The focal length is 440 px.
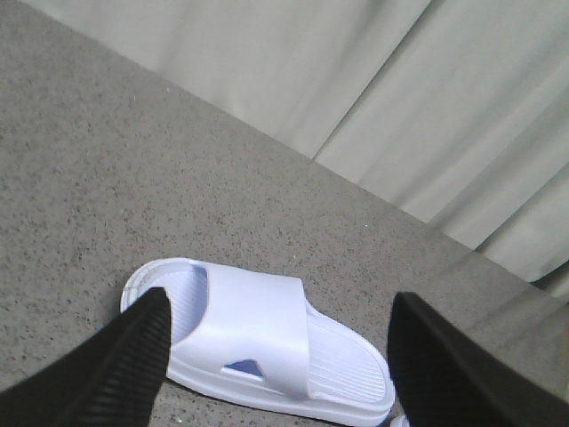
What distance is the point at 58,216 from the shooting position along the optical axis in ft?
1.066

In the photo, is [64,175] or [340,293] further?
[340,293]

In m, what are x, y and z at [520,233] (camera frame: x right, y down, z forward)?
(0.443, 0.071, 0.833)

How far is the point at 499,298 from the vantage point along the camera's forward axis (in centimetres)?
73.1

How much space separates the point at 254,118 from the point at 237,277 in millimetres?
354

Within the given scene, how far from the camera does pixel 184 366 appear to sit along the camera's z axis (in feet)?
0.903

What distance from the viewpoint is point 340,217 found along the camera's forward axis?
594 millimetres

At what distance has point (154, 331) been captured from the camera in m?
0.096

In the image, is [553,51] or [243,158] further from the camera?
[553,51]

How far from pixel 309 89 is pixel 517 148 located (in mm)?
366

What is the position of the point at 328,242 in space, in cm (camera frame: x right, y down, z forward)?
(5.3, 5.7, 53.1)

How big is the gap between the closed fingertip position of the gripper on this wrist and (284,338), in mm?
191

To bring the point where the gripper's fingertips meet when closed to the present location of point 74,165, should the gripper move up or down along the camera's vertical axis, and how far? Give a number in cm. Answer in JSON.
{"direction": "up", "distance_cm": 5.9}

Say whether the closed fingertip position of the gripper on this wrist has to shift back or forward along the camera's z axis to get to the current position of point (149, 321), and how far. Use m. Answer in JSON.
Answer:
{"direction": "back", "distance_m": 0.023}

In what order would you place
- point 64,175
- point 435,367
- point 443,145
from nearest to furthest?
point 435,367, point 64,175, point 443,145

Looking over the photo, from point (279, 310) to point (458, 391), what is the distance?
0.240 m

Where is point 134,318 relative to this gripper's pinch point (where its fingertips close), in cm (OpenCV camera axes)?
(-3.1, -0.7, -2.5)

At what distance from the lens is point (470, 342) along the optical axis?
3.54 inches

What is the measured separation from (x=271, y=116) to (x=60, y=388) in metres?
0.583

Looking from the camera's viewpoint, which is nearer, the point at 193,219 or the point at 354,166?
the point at 193,219

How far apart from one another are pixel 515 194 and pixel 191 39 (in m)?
0.580

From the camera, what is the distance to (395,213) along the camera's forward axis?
724 millimetres

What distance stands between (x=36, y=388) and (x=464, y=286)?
701 mm

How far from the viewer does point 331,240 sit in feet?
1.762

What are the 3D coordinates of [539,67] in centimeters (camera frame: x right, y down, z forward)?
(36.2, -18.3, 63.1)

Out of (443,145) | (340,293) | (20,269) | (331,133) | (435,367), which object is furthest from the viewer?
(443,145)

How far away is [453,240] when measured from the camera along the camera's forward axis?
2.616 ft
